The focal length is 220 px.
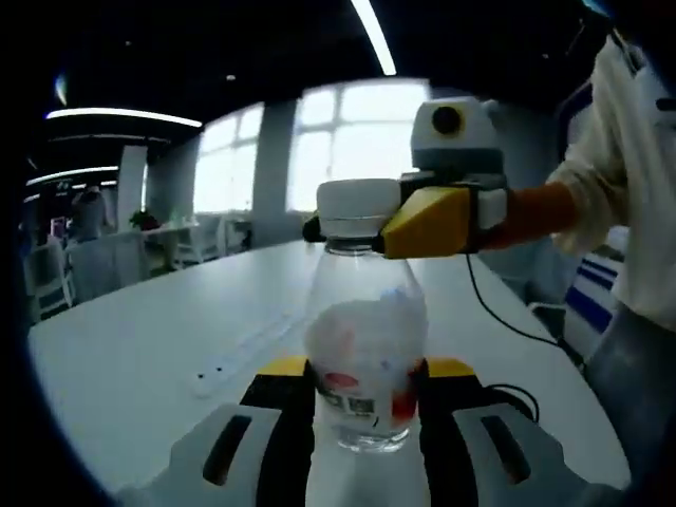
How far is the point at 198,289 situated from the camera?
519 millimetres

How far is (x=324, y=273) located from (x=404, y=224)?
0.113ft

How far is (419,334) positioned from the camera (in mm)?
85

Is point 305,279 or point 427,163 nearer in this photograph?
point 427,163

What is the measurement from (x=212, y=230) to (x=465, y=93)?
11.301 feet

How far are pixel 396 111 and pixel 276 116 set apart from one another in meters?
1.670

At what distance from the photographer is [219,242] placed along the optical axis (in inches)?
96.68

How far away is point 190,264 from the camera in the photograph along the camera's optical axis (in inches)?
79.15

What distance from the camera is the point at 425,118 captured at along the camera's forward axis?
14.9 centimetres

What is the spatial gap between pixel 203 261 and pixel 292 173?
1.534 meters

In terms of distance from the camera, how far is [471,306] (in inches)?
21.53

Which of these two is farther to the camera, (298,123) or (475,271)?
(298,123)

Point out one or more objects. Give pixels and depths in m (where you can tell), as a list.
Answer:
- white table (137, 349)
- white cap (357, 208): 0.069 m
- power strip (245, 345): 0.327 m
- clear plastic bottle (364, 349)

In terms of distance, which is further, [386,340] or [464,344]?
[464,344]

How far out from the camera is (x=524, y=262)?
191.4cm

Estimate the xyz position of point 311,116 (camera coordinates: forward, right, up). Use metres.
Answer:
(2.421, -0.619, 1.858)

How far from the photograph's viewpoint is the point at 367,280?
0.077 metres

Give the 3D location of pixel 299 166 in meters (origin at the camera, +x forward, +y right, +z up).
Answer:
(2.602, -0.755, 1.196)
